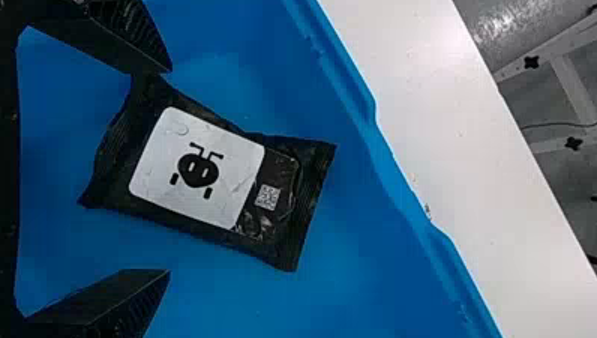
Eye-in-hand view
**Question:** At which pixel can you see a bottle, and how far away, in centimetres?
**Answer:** I don't see any bottle in this image.

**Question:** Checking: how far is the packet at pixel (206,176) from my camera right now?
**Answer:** The camera depth at the packet at pixel (206,176) is 18.9cm.

